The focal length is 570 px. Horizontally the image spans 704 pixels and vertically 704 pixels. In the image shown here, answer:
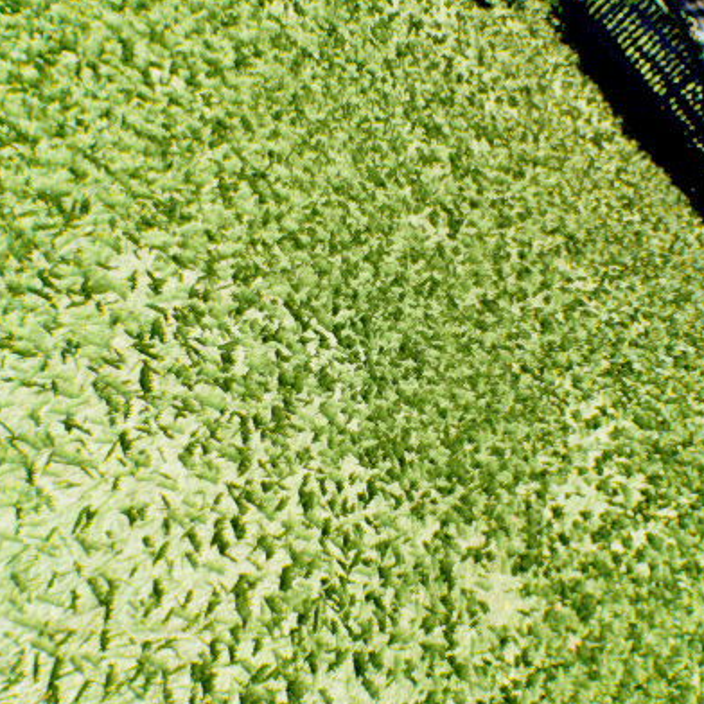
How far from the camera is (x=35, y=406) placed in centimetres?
235

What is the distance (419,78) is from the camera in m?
6.18

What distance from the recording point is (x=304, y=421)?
3.13m

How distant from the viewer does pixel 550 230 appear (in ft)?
20.0

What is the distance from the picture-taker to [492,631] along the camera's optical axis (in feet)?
10.5

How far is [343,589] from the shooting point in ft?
9.07

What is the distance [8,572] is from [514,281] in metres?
4.46

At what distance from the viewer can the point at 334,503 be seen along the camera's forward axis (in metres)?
2.96

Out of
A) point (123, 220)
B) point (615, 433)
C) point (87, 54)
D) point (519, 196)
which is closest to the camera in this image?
point (123, 220)

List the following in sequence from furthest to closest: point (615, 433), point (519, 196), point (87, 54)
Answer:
point (519, 196) > point (615, 433) > point (87, 54)

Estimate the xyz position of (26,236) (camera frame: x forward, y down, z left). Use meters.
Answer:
(2.67, -0.53, 1.48)

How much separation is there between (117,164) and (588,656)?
155 inches

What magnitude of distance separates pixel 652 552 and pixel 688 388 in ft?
9.23

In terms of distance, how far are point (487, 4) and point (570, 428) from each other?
7668mm

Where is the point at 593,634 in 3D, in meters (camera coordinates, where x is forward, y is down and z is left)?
(3.66, 1.82, -1.56)

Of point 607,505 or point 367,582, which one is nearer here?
point 367,582

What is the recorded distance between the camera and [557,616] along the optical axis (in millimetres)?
3476

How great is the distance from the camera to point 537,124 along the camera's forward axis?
781 centimetres

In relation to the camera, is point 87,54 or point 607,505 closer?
point 87,54

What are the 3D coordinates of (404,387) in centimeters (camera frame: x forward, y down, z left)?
(365, 22, -35)

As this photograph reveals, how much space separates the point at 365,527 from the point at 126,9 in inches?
144

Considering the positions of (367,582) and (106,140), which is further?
(106,140)

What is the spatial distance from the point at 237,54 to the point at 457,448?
3.29 meters
